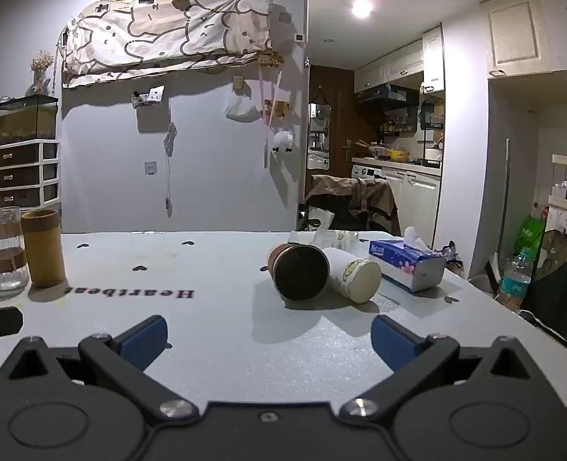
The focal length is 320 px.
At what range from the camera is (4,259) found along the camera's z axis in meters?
0.37

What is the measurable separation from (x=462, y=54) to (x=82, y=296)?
6.964ft

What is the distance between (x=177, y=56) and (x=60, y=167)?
72.1cm

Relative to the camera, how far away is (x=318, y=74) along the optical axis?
3.30 m

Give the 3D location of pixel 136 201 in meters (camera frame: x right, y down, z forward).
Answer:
(-0.641, -0.129, 1.273)

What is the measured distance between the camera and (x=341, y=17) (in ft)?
6.24

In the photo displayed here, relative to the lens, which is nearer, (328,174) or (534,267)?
(534,267)

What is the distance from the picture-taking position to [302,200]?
1426 millimetres

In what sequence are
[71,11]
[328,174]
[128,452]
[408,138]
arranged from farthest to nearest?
[328,174] > [408,138] > [71,11] > [128,452]

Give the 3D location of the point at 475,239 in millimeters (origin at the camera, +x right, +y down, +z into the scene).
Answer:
(1093, 44, 1558)

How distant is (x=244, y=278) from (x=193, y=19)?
46.65 inches

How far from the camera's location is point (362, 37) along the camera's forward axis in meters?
2.24

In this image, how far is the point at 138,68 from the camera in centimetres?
109.6

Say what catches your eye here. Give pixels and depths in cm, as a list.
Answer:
- tissue box [407,265]: 46.9 cm
- tan cylinder [43,253]: 39.4 cm

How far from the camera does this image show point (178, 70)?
1.14 metres

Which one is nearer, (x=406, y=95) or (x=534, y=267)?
(x=534, y=267)

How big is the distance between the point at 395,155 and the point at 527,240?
1615mm

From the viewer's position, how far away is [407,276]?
46.9 centimetres
